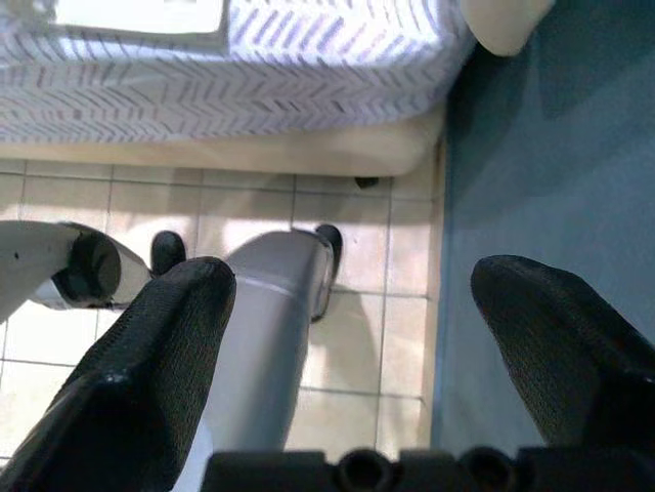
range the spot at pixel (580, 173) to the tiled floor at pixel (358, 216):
46.2 cm
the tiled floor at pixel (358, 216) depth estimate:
75.5 cm
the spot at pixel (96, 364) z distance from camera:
6.1 cm
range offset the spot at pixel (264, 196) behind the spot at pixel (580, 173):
44.8 cm
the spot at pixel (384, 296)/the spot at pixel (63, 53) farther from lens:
The spot at pixel (384, 296)
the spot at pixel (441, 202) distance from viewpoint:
69.7 cm
